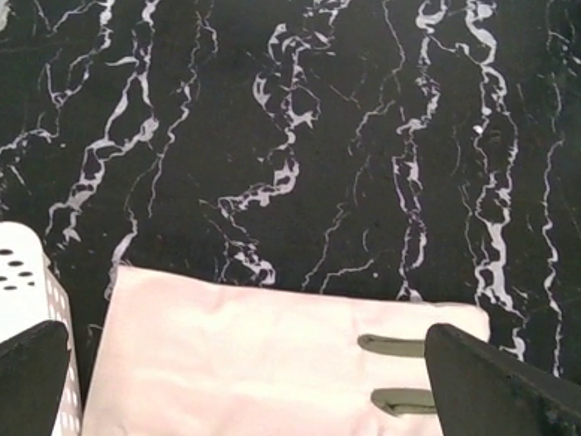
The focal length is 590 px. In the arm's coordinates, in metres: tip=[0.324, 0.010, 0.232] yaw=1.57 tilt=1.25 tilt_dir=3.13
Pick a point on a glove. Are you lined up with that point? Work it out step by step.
Glove: at (232, 391)
Where the gripper would land if lowered vertically: (232, 424)
Gap right in the picture ≈ -0.001 m
Gap up in the picture ≈ 0.019 m
Picture right, in the arm's axes = (cos(yaw), sin(yaw)) = (cos(1.57), sin(1.57)) = (0.001, 1.000)
Picture up, in the arm's axes = (-sin(yaw), cos(yaw)) = (-1.000, 0.001)
Move = gap right · picture right + gap up · picture up = -0.001 · (0.001, 1.000) + 0.019 · (-1.000, 0.001) = (-0.019, -0.001) m
Goal = tip + move = (0.324, 0.010) + (-0.019, -0.001) = (0.305, 0.009) m
Length of the move = √((-0.019)² + (-0.001)²) = 0.019 m
Lined up (within 0.02 m)? 0.019 < 0.02, so yes
